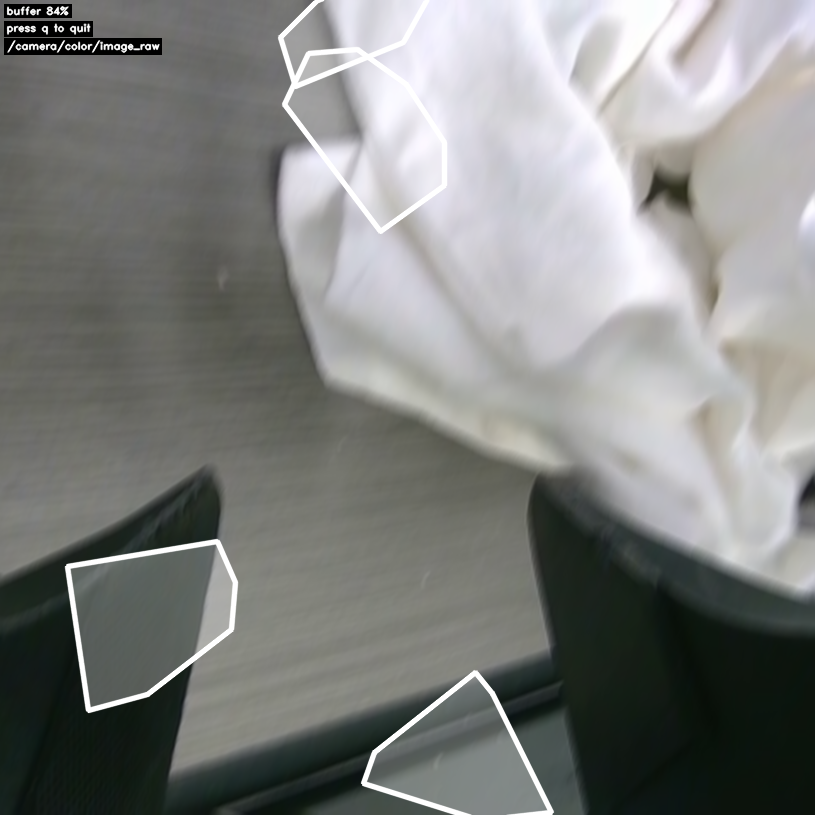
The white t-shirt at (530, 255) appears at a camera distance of 20.2 cm.
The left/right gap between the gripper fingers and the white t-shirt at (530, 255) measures 4.5 cm right.
